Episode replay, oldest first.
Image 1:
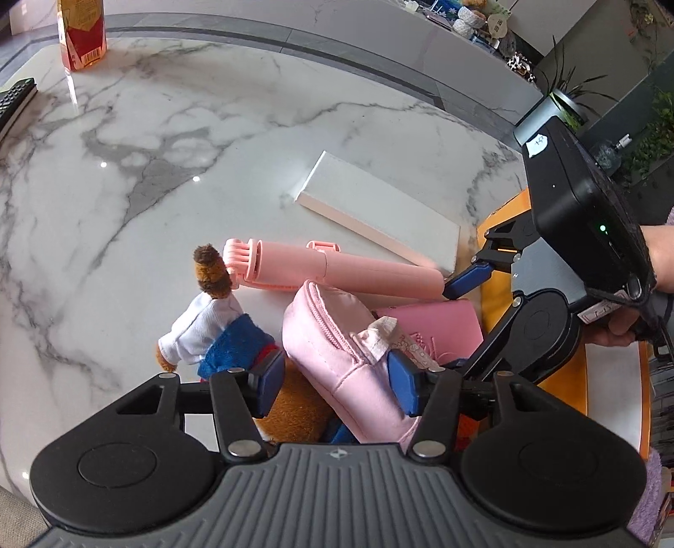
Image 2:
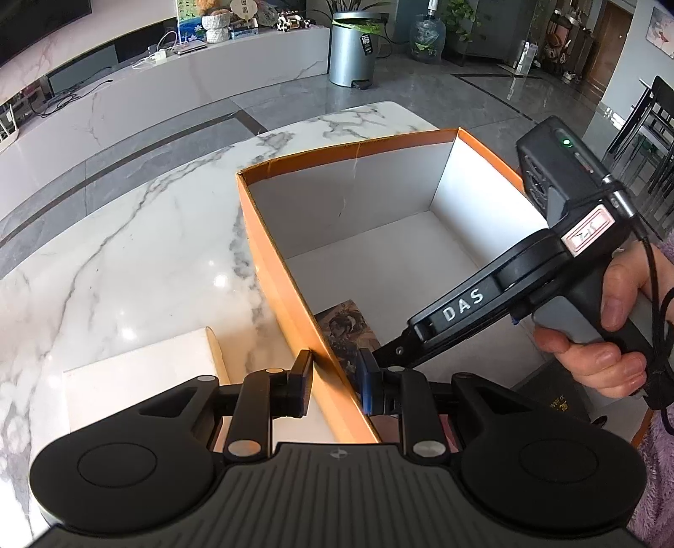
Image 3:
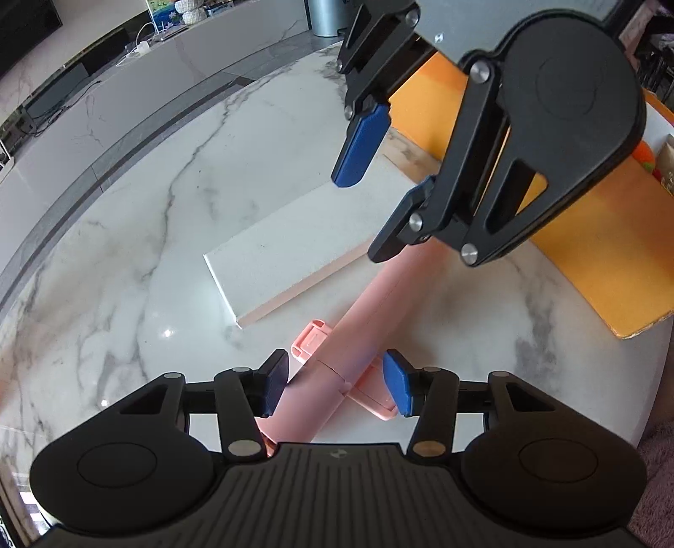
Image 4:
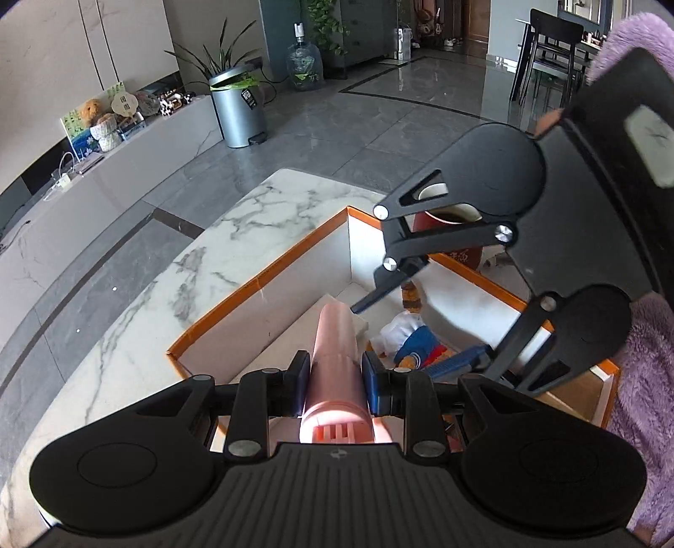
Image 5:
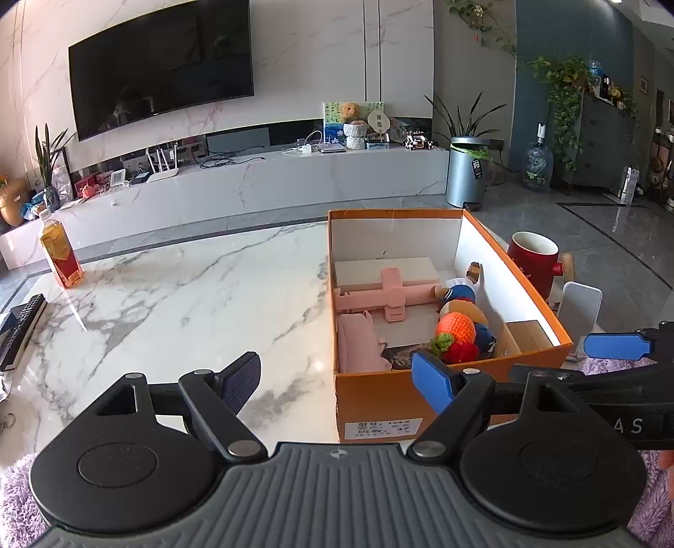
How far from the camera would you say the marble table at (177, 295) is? Around 48.6 centimeters.
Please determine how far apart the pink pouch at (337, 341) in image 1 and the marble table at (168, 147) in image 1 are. Approximately 25.3 centimeters.
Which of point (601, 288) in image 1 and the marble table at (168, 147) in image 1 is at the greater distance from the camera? The marble table at (168, 147) in image 1 is further.
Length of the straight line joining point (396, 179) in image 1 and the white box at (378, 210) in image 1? Roughly 9.1 centimeters.
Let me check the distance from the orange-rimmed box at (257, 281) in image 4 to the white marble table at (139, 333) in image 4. Straight line: 22.8 centimeters.
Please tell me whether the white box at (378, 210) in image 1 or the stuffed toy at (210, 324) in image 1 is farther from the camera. the white box
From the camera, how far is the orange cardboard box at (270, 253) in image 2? It's 17.6 centimeters away.
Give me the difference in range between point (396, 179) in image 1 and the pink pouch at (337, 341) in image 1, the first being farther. 19.5 centimeters behind.
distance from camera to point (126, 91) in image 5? Maybe 131.1 centimeters.
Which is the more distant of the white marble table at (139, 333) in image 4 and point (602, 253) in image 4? The white marble table at (139, 333) in image 4 lies farther out.
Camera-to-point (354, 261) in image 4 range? Its depth is about 34.2 centimeters.
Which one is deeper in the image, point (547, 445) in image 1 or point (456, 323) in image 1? It's point (456, 323) in image 1.
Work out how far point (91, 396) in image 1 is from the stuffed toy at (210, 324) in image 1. Looks like 12.0 centimeters.
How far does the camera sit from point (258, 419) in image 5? I'd estimate 30.3 centimeters.
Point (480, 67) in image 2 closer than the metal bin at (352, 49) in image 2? no
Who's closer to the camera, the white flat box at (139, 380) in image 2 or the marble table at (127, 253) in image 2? Closer: the white flat box
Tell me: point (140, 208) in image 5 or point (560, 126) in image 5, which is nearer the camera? The nearer one is point (140, 208) in image 5.
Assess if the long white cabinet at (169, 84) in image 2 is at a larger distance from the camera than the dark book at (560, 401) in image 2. yes
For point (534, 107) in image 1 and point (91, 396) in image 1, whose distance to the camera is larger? My answer is point (534, 107) in image 1.
